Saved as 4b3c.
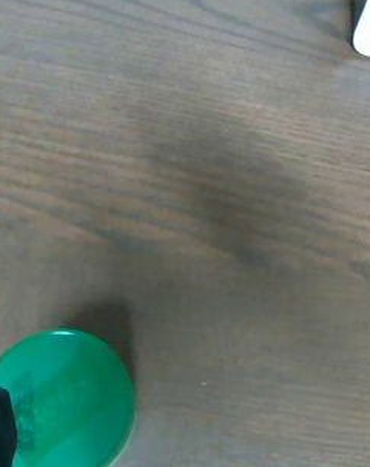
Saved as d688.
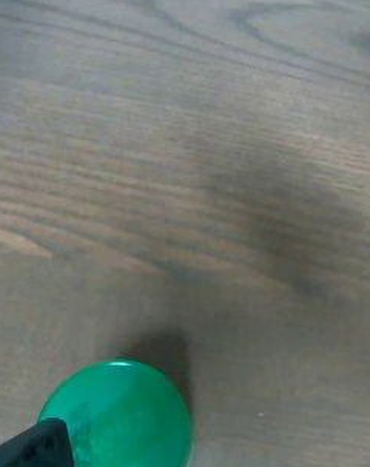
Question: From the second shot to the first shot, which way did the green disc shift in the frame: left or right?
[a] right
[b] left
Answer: b

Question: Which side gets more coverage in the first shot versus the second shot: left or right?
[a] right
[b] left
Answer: a

